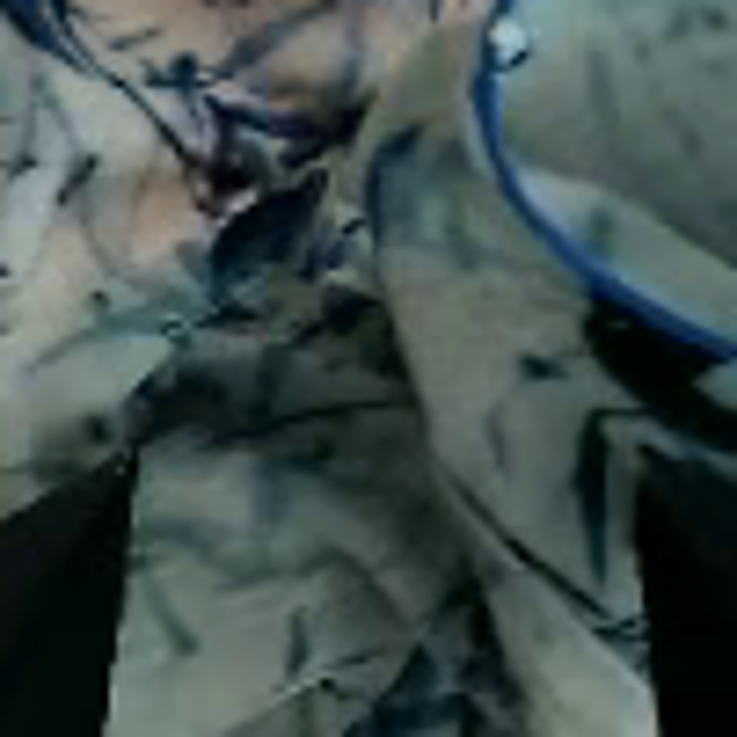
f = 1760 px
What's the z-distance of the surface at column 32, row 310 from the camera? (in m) approx. 0.304 meters
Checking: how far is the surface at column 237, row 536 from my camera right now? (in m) approx. 0.289 meters
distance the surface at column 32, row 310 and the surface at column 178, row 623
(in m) approx. 0.062 meters
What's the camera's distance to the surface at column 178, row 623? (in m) approx. 0.284 meters
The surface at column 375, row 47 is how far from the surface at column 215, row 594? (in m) approx. 0.126 meters
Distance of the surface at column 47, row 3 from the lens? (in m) approx. 0.319 meters
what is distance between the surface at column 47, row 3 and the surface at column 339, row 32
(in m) approx. 0.062 meters
